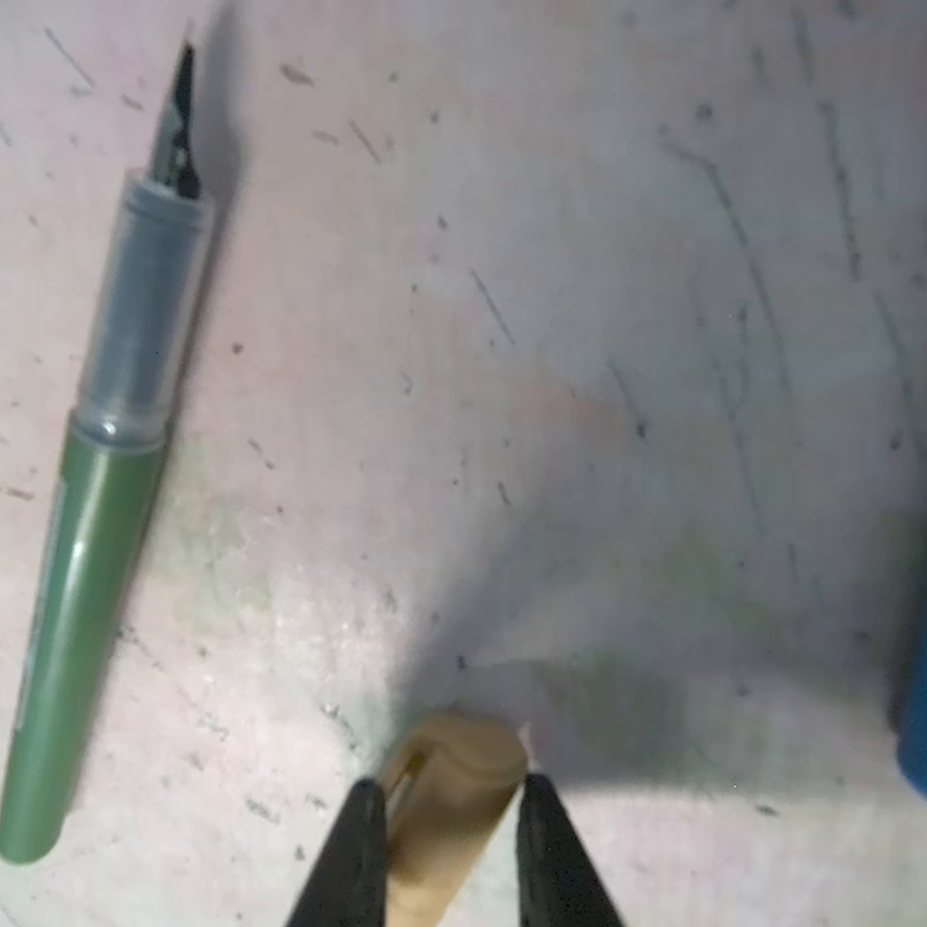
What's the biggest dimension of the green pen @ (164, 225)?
11.6 cm.
